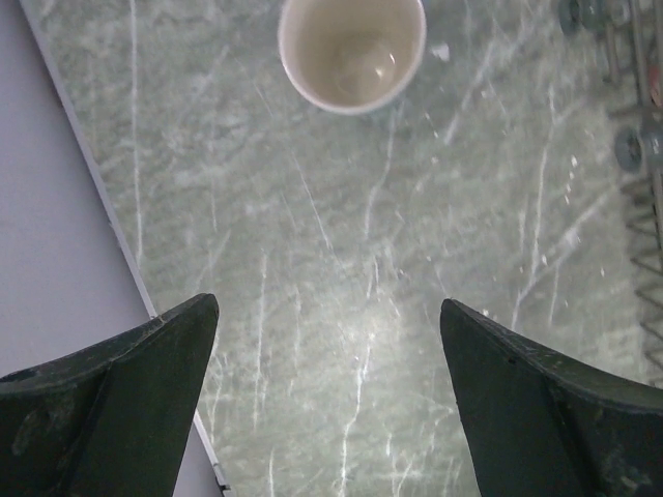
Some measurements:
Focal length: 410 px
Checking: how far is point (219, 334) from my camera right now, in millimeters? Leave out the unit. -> 407
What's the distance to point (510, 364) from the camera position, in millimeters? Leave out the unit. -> 94
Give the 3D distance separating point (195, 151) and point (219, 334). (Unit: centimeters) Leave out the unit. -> 17.9
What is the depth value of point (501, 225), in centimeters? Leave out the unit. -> 34.0
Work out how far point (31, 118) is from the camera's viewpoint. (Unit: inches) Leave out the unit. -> 14.5
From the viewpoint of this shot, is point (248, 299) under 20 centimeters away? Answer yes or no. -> no
